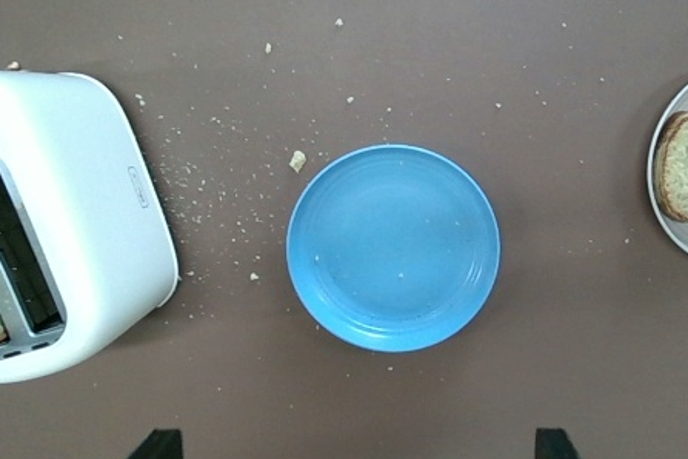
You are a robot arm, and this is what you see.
Q: Which lateral direction should the end effector move to line up with the white toaster?
[1] right
[2] left
A: [2]
Q: Direction check: does moving the white toaster to the blue plate at pixel x=391, y=247 mean going left or right in the image?
[1] right
[2] left
A: [1]
Q: Would a 10 centimeters advance of the gripper leave its fingertips short of the spot where they're even with the white toaster?
[1] No
[2] Yes
A: [2]
